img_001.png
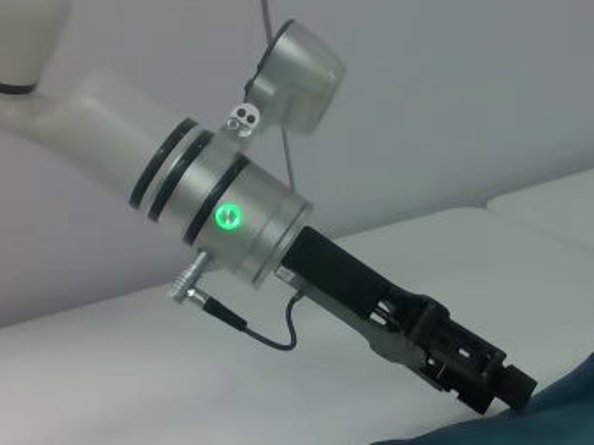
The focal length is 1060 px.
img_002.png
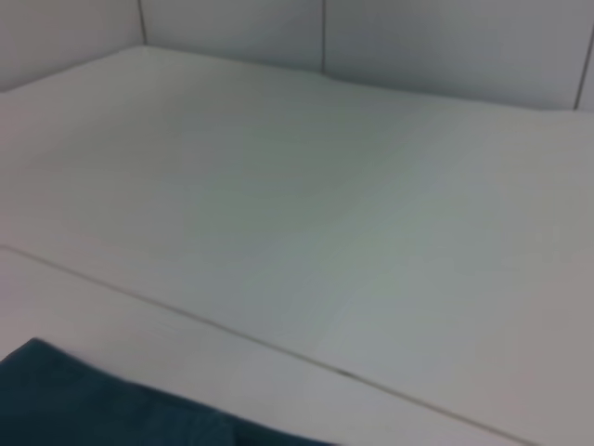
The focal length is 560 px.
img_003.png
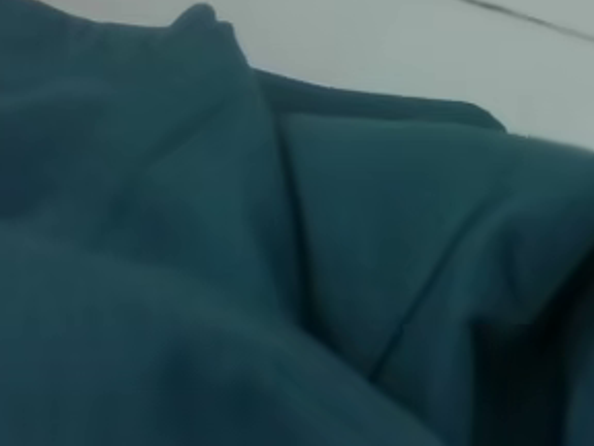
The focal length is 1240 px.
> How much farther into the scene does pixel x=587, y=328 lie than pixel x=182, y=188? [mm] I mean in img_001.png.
Approx. 182 mm
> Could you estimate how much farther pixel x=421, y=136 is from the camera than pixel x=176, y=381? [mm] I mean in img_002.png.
Approx. 353 mm
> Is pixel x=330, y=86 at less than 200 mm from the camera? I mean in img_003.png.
No
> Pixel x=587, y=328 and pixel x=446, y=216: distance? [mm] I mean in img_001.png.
Approx. 305 mm
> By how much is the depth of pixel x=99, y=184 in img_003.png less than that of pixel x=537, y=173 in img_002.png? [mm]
321 mm
